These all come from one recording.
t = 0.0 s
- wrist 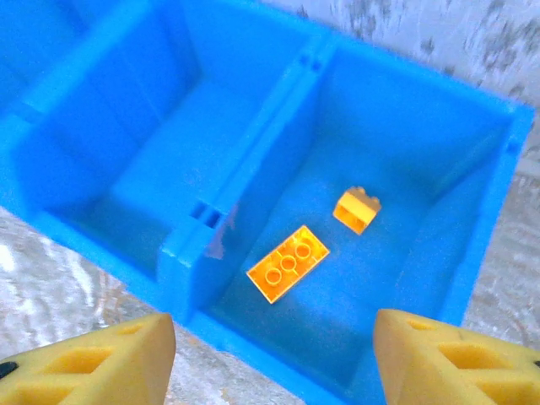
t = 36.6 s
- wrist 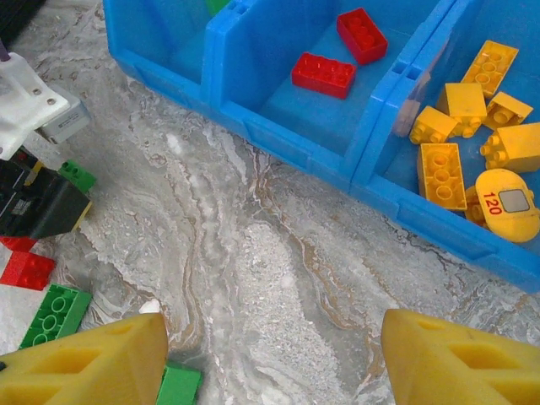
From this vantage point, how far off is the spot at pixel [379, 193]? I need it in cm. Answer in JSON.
{"answer_cm": 25}
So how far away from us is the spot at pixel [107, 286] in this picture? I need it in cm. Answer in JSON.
{"answer_cm": 32}
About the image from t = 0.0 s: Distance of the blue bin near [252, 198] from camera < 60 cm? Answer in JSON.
{"answer": true}
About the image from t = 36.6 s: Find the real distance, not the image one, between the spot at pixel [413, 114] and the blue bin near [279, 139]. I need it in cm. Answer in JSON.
{"answer_cm": 12}
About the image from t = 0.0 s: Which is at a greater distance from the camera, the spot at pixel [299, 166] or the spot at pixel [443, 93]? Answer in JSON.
{"answer": "spot at pixel [299, 166]"}
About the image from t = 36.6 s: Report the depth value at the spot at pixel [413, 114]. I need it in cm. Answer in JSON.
{"answer_cm": 28}
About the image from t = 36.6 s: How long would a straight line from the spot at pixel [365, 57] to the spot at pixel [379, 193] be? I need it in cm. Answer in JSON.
{"answer_cm": 19}
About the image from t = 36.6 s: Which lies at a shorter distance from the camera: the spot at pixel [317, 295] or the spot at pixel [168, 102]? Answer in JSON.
{"answer": "spot at pixel [317, 295]"}
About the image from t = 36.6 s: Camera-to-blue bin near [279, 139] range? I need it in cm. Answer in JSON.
{"answer_cm": 29}
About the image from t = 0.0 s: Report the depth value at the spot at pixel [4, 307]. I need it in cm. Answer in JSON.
{"answer_cm": 29}
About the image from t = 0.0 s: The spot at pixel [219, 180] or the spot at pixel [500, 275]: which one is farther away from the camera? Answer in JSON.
{"answer": "spot at pixel [500, 275]"}
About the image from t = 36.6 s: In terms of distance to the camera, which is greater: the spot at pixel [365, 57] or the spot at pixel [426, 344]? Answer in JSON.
{"answer": "spot at pixel [365, 57]"}
